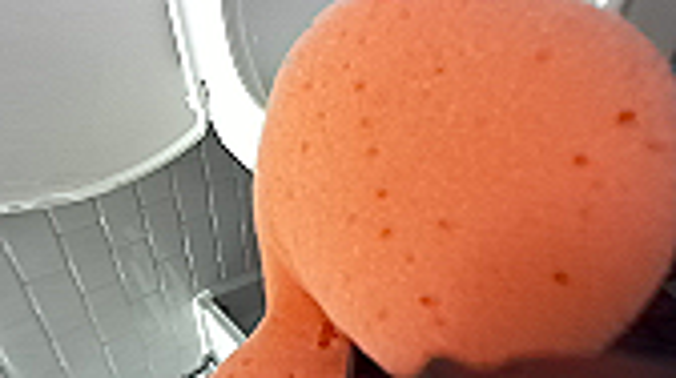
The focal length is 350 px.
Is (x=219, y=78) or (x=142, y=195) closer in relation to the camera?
(x=219, y=78)

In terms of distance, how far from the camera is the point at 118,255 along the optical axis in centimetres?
77.3

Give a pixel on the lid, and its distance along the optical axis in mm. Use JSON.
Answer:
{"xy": [86, 94], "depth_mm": 416}

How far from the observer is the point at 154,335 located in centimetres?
91.0

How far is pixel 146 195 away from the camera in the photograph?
767mm

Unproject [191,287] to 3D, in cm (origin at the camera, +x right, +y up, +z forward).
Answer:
(-36.6, -25.5, 93.7)

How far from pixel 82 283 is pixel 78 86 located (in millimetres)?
514

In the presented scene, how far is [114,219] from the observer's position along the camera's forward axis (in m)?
0.739

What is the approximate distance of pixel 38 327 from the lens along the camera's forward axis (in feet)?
2.327

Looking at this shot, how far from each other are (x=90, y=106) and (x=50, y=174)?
3.70 inches

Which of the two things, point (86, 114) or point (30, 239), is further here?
point (30, 239)

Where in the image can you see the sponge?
(452, 182)

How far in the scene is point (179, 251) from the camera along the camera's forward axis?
0.873 meters

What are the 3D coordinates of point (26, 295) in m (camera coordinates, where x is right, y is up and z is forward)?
(-0.585, -0.201, 0.675)

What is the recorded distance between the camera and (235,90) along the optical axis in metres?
0.429

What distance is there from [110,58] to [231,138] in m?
0.167

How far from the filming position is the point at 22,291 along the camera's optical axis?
0.669 metres

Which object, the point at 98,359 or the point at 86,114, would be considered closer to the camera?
the point at 86,114

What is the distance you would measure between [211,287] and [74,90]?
69.4 centimetres
